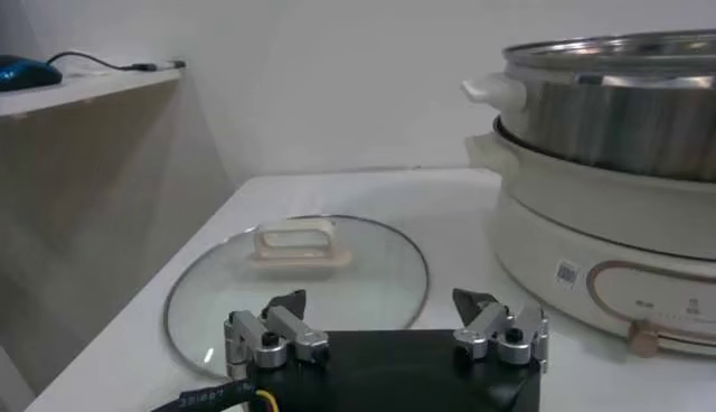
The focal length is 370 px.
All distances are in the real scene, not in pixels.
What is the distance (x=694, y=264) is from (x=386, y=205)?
0.369 m

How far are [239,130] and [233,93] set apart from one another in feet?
0.219

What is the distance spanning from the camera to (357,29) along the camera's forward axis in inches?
23.25

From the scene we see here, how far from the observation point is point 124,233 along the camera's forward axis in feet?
2.641

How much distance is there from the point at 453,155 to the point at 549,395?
470mm

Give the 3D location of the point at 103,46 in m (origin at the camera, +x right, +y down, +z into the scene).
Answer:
(-0.453, -0.286, 0.638)

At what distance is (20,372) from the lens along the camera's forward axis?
105.4 cm

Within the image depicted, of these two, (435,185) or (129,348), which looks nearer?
(129,348)

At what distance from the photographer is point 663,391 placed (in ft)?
0.853

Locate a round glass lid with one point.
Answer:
(298, 280)

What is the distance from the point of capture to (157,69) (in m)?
0.589

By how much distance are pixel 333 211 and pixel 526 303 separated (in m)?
0.299

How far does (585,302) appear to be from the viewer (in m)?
0.302

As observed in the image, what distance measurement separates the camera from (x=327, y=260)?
1.265ft

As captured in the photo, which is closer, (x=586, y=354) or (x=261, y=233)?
(x=586, y=354)

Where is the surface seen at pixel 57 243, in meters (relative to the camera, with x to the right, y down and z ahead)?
(-0.697, 0.078, 0.833)

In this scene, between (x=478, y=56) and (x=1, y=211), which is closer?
(x=478, y=56)

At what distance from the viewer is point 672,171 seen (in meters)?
0.230
